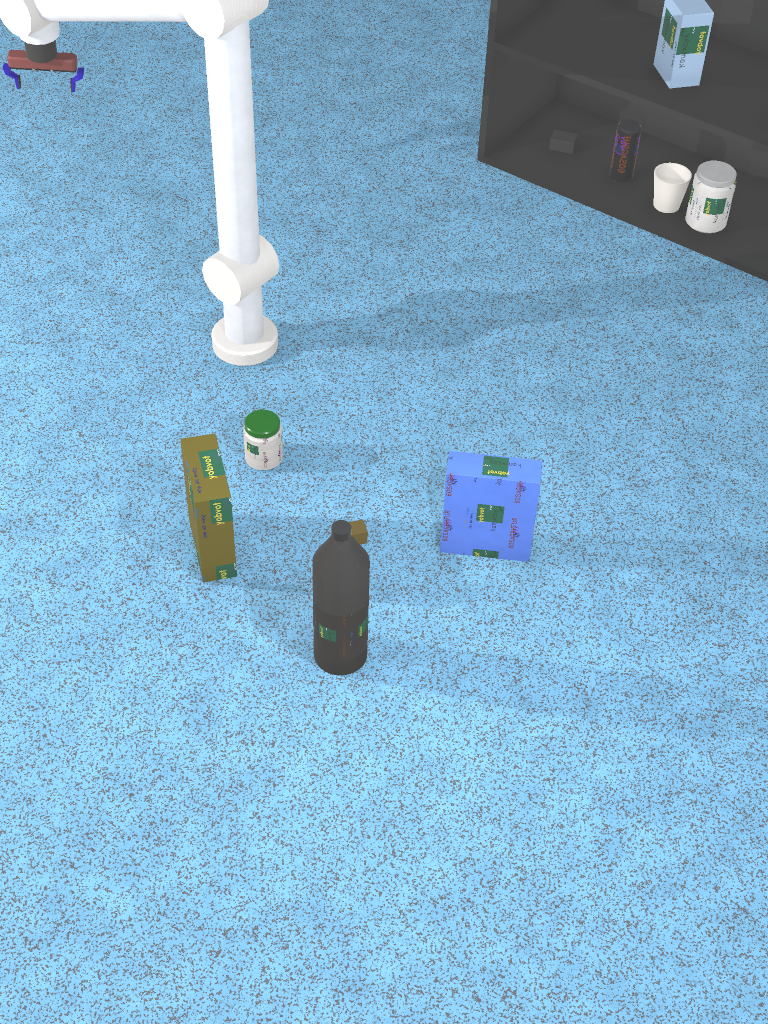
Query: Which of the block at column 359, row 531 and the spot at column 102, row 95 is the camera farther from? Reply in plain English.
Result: My answer is the spot at column 102, row 95.
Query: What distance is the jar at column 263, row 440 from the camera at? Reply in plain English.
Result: It's 2.63 m away.
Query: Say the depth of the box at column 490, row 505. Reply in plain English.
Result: Around 2.46 m.
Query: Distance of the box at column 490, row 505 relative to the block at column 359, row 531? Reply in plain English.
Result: They're about 0.24 m apart.
